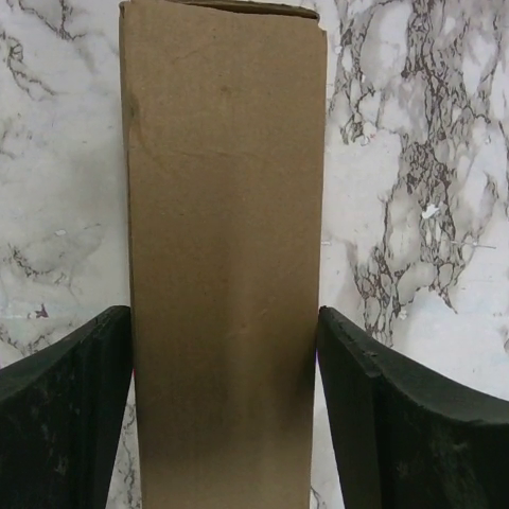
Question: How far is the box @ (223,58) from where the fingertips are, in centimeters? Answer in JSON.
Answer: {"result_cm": 7.7}

